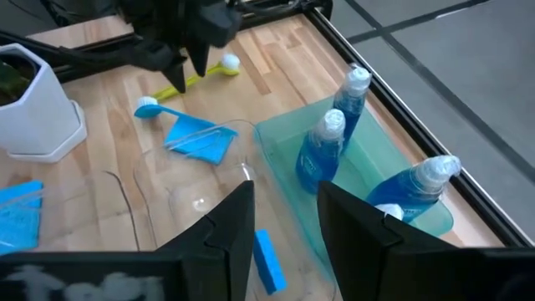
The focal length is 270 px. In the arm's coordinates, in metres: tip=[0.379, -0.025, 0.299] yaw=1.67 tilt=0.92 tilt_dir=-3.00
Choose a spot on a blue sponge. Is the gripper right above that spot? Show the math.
Blue sponge: at (270, 270)
Where the gripper would land: (285, 281)
Gap right in the picture: about -0.016 m
Gap up in the picture: about 0.000 m
Picture right, in the arm's axes = (cos(yaw), sin(yaw)) = (cos(1.67), sin(1.67)) = (-0.099, 0.995)
Picture up, in the arm's axes = (-sin(yaw), cos(yaw)) = (-0.995, -0.099)
Move = gap right * picture right + gap up * picture up = -0.016 * (-0.099, 0.995) + 0.000 * (-0.995, -0.099) = (0.002, -0.016) m
Goal = tip + move = (0.379, -0.025) + (0.002, -0.016) = (0.381, -0.041) m
Distance to move = sqrt(0.002^2 + (-0.016)^2) = 0.016 m
Lined up (within 0.02 m)? 0.016 < 0.02, so yes
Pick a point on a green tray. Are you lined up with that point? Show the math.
Green tray: at (372, 161)
Where the gripper would land: (285, 281)
Gap right in the picture: about 0.155 m
Gap up in the picture: about 0.187 m
Picture right, in the arm's axes = (cos(yaw), sin(yaw)) = (cos(1.67), sin(1.67)) = (-0.099, 0.995)
Picture up, in the arm's axes = (-sin(yaw), cos(yaw)) = (-0.995, -0.099)
Move = gap right * picture right + gap up * picture up = 0.155 * (-0.099, 0.995) + 0.187 * (-0.995, -0.099) = (-0.201, 0.136) m
Goal = tip + move = (0.379, -0.025) + (-0.201, 0.136) = (0.178, 0.111) m
Distance to move = sqrt((-0.201)^2 + 0.136^2) = 0.243 m
Lined up (within 0.02 m)? 0.243 >= 0.02, so no
